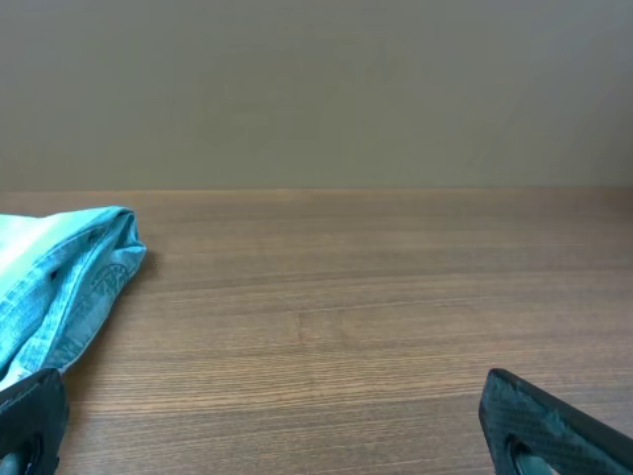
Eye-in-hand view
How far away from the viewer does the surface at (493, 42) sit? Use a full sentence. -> From where the picture was taken, the surface at (493, 42) is about 57.5 centimetres away.
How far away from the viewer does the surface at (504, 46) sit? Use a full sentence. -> From where the picture was taken, the surface at (504, 46) is about 58.2 centimetres away.
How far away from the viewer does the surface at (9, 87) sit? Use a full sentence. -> From where the picture was taken, the surface at (9, 87) is about 48.9 centimetres away.
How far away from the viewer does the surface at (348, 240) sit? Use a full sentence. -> From where the picture was taken, the surface at (348, 240) is about 51.3 centimetres away.
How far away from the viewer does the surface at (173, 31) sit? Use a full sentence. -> From where the picture was taken, the surface at (173, 31) is about 49.4 centimetres away.
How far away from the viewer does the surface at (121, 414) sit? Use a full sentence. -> From where the picture was taken, the surface at (121, 414) is about 27.6 centimetres away.
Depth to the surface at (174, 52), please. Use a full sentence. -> The z-distance from the camera to the surface at (174, 52) is 50.6 centimetres.
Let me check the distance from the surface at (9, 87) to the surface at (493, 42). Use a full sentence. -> A straight line from the surface at (9, 87) to the surface at (493, 42) would be 61.5 centimetres long.
